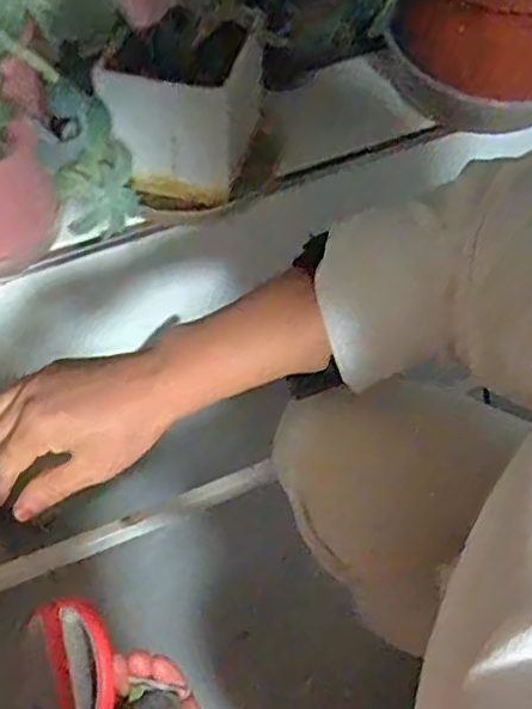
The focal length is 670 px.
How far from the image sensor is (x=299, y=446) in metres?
0.528

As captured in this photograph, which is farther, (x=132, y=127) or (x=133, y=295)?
(x=133, y=295)

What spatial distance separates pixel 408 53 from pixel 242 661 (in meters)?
0.651

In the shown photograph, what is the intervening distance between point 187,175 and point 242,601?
46.7cm

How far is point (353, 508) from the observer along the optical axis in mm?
523

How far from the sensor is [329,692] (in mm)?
689

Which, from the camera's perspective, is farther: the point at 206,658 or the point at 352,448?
the point at 206,658

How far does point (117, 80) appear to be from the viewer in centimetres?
63.5

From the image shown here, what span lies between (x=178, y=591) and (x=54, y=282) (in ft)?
1.234

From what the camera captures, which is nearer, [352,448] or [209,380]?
[209,380]

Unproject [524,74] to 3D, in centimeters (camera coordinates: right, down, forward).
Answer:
(24.3, -25.4, 73.4)

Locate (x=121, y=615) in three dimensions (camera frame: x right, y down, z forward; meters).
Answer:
(-0.173, 0.312, 0.740)

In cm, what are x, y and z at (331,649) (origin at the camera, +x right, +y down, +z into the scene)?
(7.3, 33.7, 71.4)

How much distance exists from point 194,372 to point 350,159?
1.374ft

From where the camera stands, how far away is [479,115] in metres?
0.738

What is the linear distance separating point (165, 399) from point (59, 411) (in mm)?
62

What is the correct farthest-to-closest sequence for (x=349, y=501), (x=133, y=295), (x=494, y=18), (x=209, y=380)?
(x=133, y=295), (x=494, y=18), (x=349, y=501), (x=209, y=380)

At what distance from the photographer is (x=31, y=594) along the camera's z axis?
731mm

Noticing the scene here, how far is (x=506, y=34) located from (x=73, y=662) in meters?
0.635

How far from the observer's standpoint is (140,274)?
743 mm

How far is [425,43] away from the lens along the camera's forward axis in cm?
72.3

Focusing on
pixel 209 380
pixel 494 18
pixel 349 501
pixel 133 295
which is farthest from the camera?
pixel 133 295

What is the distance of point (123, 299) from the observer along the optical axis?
2.508ft
